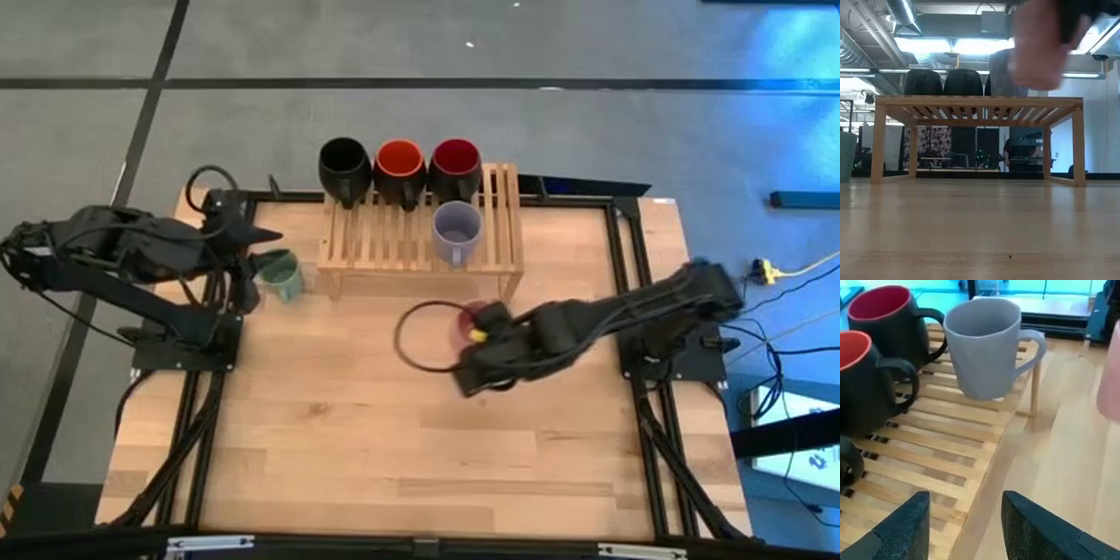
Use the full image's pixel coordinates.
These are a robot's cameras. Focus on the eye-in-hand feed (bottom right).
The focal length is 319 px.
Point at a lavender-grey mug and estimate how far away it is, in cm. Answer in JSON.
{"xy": [983, 347], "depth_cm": 34.5}
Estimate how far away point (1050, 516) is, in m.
0.09
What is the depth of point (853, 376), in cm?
32.7
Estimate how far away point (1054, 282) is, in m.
2.60
